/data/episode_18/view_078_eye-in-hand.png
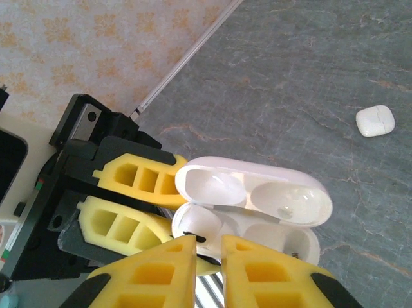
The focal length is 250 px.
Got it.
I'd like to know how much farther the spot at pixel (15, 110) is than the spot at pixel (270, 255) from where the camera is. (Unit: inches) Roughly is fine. approx. 19 inches
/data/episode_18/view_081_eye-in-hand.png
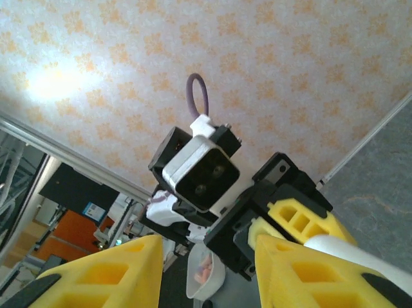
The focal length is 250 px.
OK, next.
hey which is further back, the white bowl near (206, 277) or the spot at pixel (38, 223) the spot at pixel (38, 223)
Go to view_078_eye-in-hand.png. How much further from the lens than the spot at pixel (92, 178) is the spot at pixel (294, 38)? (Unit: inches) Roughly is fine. approx. 15 inches
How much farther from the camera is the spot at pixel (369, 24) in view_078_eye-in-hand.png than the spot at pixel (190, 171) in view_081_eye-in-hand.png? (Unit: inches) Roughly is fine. 11 inches
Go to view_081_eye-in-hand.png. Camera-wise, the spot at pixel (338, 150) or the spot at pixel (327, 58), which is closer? the spot at pixel (327, 58)
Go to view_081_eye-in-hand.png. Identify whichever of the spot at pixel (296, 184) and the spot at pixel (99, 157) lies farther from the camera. the spot at pixel (99, 157)
